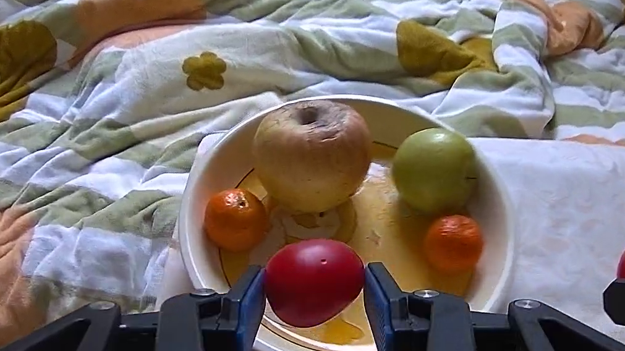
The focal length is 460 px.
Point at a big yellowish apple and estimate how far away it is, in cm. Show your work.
Pixel: (311, 156)
Opposite edges: (254, 157), (371, 157)
Apparent size = 371 - 254 = 117 px
True size: about 6.7 cm
Distance = focal length * true size / apparent size = 460 * 6.7 / 117 = 26.3 cm
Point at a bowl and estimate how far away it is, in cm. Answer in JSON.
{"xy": [499, 200], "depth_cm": 26.5}
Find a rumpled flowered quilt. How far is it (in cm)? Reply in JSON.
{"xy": [100, 60], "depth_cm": 66.0}
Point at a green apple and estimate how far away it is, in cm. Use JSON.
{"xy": [434, 170], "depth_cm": 26.3}
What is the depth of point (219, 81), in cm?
64.2
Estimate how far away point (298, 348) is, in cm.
21.4
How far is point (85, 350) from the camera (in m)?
0.075
